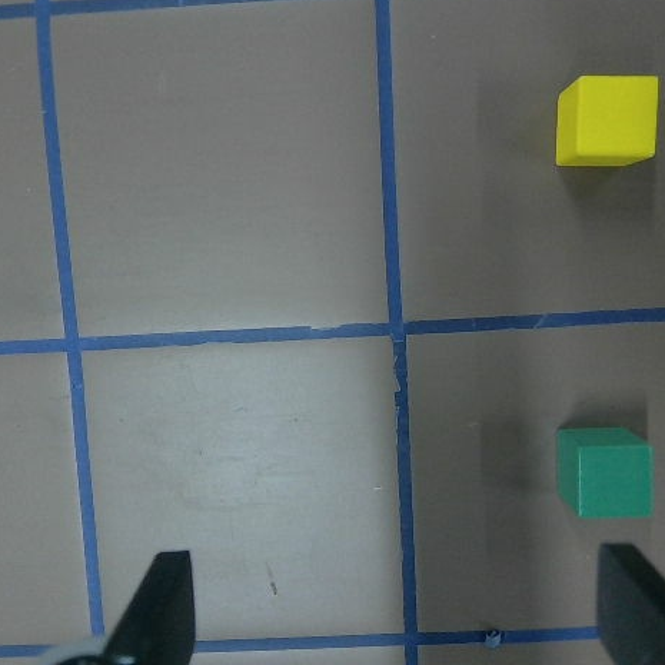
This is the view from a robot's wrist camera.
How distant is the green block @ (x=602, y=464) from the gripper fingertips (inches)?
12.7in.

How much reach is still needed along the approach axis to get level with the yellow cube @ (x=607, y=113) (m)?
0.278m.

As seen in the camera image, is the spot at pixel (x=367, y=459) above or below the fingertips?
Above.

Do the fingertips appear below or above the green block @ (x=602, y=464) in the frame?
Below.

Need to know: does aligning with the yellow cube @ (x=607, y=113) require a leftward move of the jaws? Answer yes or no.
No.

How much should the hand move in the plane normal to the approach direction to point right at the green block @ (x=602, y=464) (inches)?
6.3in right, then 2.6in down.

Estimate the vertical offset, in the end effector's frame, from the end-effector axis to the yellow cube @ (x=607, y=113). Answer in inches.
6.3in up.

